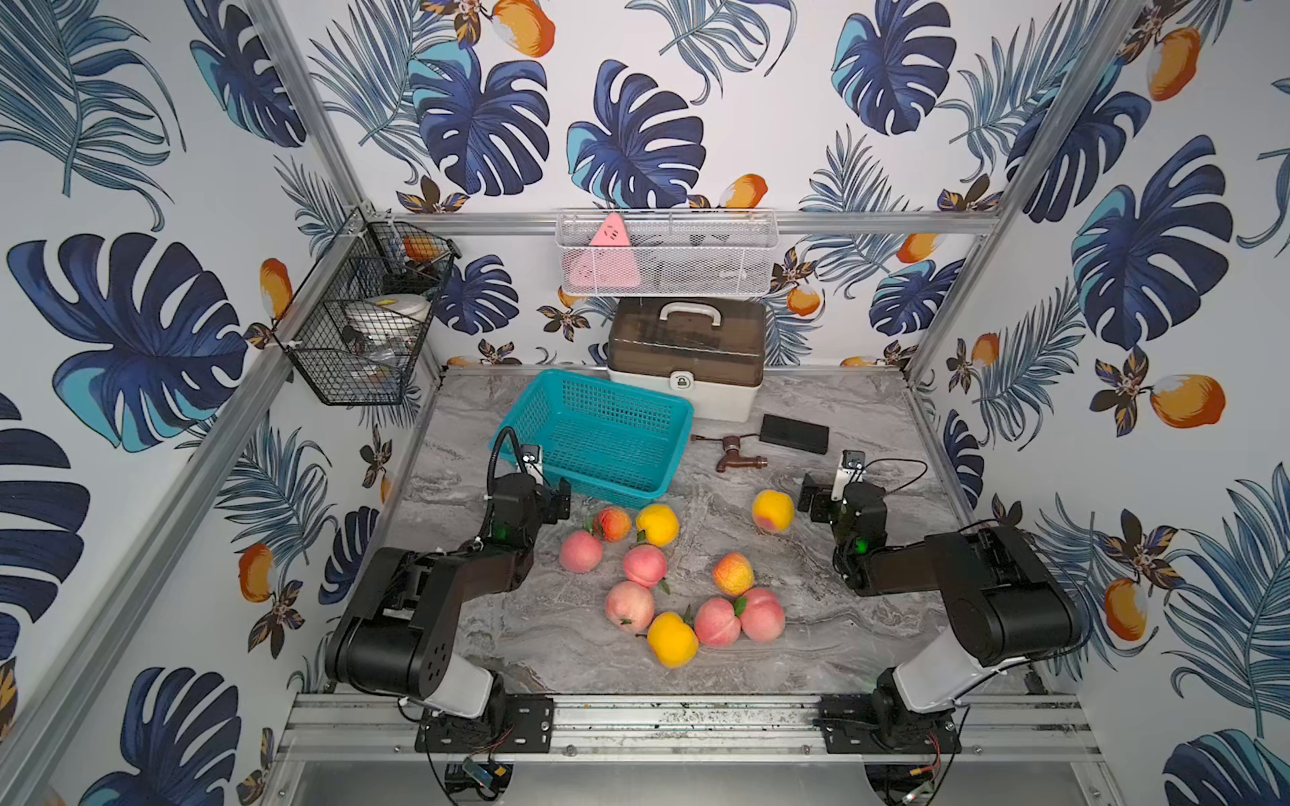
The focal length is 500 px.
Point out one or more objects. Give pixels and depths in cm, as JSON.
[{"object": "pink peach", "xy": [629, 606], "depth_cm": 80.6}, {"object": "black battery box", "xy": [781, 430], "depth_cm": 110.7}, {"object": "aluminium base rail", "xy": [324, 724], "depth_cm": 77.2}, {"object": "pink peach", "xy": [763, 619], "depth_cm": 79.8}, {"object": "white bowl in basket", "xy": [394, 320], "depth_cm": 81.5}, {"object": "yellow peach front", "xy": [670, 639], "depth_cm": 78.8}]
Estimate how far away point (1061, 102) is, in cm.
79.4
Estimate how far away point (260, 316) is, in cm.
72.0
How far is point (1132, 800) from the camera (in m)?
0.695
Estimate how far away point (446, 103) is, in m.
0.811
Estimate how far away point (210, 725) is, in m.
0.622
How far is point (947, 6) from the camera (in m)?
0.716
